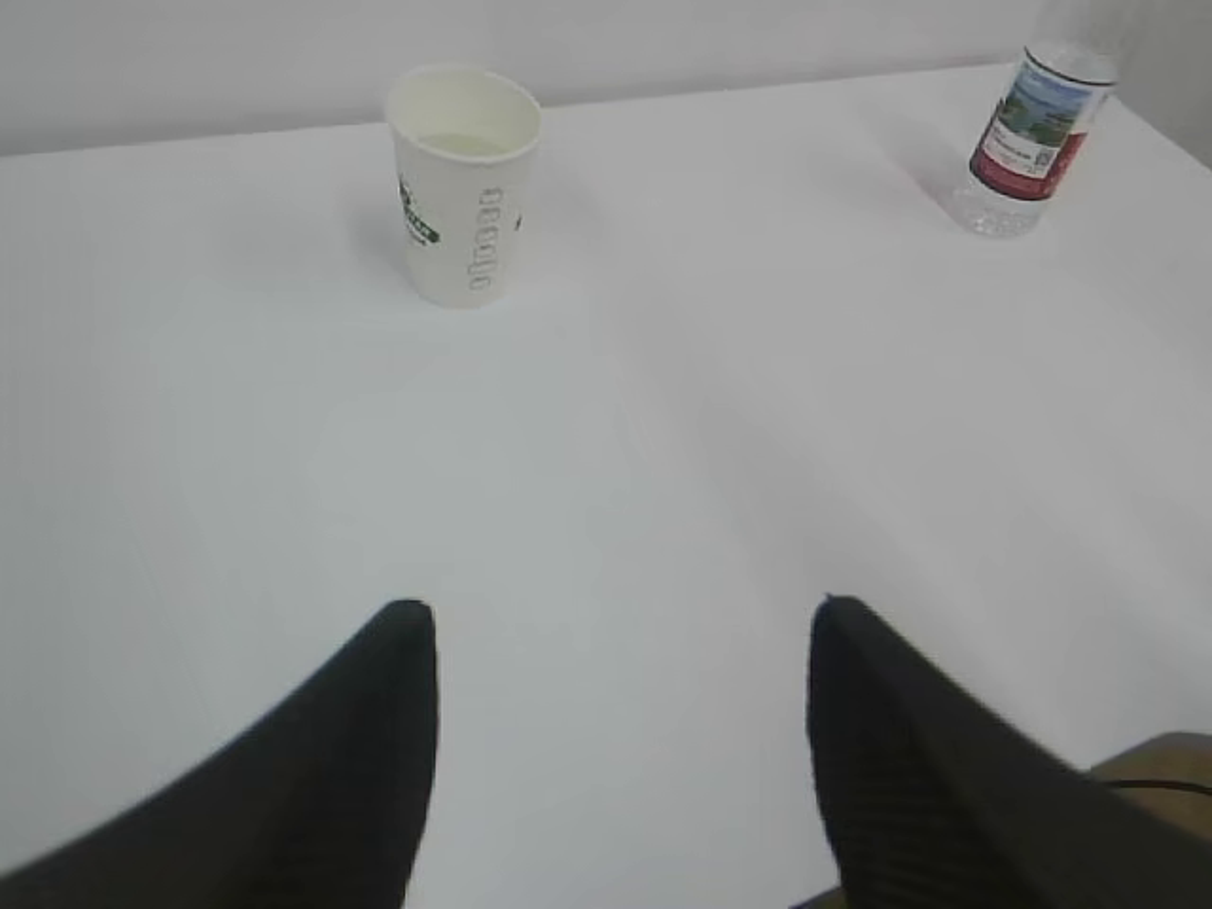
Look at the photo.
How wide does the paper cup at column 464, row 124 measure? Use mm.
My estimate is 69mm.
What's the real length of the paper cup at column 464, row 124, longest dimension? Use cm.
Around 13.5cm long.
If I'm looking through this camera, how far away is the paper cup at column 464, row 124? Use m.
0.545m, roughly.
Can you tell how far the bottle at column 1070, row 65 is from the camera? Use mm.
About 599mm.
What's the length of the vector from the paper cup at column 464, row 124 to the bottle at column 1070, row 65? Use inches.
Roughly 15.2in.
